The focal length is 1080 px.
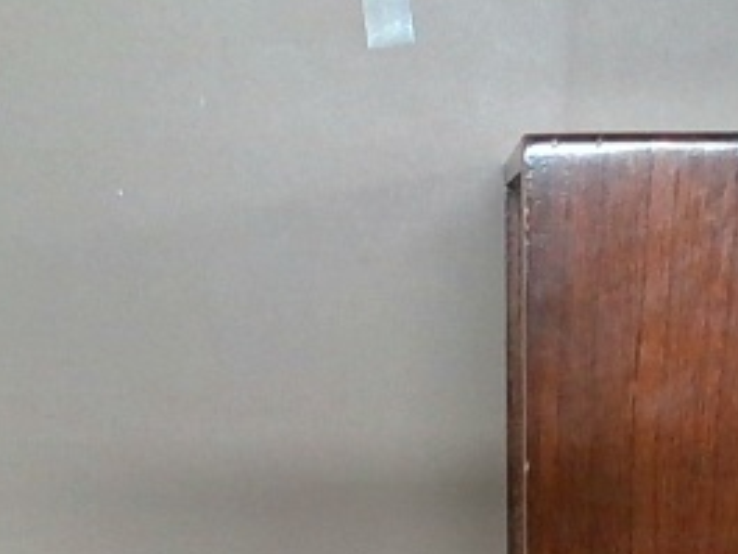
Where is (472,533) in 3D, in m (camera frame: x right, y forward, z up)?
(0.057, 0.581, -0.141)

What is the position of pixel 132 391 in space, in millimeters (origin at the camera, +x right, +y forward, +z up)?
(-127, 593, -63)

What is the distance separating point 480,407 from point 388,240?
0.334ft

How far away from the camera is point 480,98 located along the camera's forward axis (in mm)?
572

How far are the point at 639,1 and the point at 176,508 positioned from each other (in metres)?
0.364

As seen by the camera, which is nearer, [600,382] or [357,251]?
[600,382]

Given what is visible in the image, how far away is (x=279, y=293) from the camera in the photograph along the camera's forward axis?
1.917 feet

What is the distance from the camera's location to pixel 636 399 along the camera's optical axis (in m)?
0.365

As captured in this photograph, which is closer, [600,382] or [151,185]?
[600,382]

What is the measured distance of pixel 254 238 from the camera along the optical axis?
1.916 ft

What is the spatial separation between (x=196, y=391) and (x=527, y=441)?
0.871 feet

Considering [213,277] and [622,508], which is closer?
[622,508]

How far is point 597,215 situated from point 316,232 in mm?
242

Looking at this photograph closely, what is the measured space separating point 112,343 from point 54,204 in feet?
0.257

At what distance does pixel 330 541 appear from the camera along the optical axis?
588mm

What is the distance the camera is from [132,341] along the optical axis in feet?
1.941

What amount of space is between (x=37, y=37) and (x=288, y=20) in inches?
5.09

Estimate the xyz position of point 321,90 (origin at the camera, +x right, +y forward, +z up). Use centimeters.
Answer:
(-2.3, 57.8, 9.5)

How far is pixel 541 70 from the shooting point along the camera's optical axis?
0.569 metres

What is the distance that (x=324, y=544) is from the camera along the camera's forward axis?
588mm

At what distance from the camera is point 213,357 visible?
0.589 m
